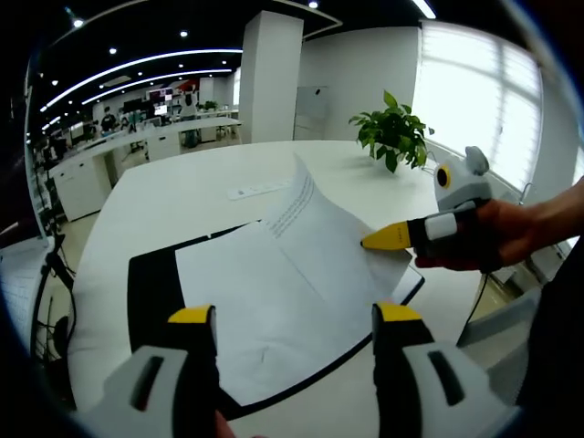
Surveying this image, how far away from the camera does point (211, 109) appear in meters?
4.417

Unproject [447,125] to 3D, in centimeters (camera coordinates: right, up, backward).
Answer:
(182.8, 111.3, -153.5)

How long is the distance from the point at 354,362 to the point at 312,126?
3.588 metres

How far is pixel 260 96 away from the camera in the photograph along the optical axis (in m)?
2.325

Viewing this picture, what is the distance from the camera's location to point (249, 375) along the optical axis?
0.162m

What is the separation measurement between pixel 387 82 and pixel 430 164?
1.572 meters

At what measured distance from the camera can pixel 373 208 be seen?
51.3 centimetres

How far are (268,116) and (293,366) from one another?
117.83 inches

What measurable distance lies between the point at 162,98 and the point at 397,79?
4.870 metres

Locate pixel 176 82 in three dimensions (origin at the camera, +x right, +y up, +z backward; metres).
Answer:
(-4.335, 5.023, -4.732)

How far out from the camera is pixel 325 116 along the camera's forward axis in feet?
9.617

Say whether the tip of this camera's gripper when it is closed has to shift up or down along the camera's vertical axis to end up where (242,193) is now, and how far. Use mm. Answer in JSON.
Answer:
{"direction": "up", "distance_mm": 128}

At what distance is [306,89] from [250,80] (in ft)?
3.830

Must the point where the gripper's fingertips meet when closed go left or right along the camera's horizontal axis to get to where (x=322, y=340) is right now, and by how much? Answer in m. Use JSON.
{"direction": "right", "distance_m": 0.032}

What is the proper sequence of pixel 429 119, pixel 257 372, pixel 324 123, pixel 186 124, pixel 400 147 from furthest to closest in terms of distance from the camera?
pixel 324 123 > pixel 186 124 > pixel 429 119 > pixel 400 147 > pixel 257 372

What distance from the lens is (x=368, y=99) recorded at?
7.335ft

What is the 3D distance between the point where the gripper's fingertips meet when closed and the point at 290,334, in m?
0.130

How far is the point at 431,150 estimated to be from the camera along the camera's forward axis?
1.797 m

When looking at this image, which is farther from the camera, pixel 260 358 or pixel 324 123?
pixel 324 123

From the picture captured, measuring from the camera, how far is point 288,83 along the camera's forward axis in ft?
7.914

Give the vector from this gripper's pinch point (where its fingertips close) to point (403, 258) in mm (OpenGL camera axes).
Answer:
(118, 14, -69)

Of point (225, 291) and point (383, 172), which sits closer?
point (225, 291)

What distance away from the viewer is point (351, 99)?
7.993 ft

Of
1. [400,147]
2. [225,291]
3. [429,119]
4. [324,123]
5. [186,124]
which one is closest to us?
[225,291]

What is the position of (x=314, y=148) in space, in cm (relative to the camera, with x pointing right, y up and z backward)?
(11.5, 40.3, -104.3)

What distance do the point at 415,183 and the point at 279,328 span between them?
0.849m

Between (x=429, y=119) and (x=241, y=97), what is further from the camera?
(x=241, y=97)
